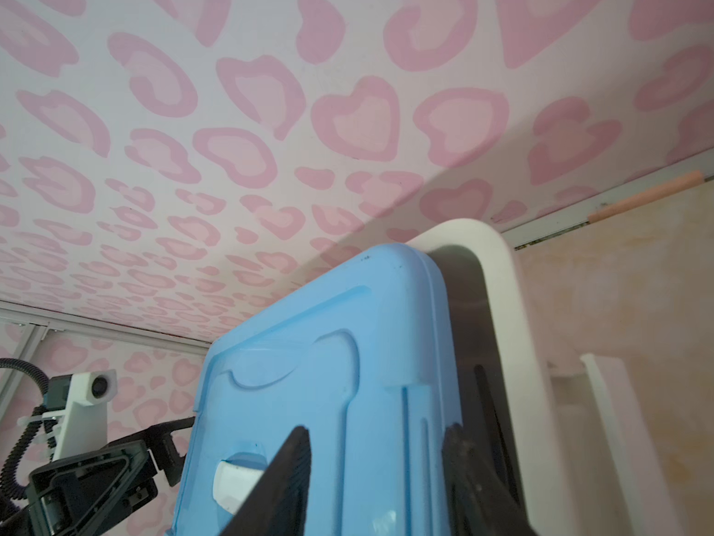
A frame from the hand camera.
[request] Report the depth value at point (465, 438). Measure in cm.
[reply] 8.4 cm
[request] What's the as-the-crow-flies distance from point (465, 438) to point (14, 132) in cm?
[reply] 42.8 cm
[request] Compared with point (606, 268), is point (75, 239) closer to the camera?
[reply] no
